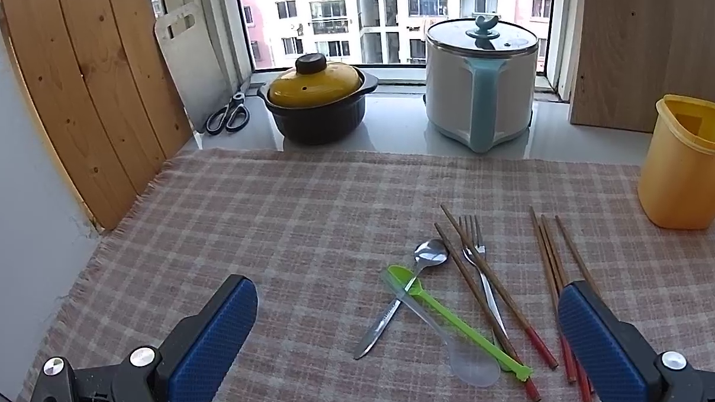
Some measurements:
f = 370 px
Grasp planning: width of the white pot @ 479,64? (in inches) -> Approx. 6.2 inches.
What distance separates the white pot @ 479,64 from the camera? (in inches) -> Approx. 17.1 inches.
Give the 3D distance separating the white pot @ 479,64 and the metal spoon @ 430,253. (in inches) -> Approx. 9.4 inches.
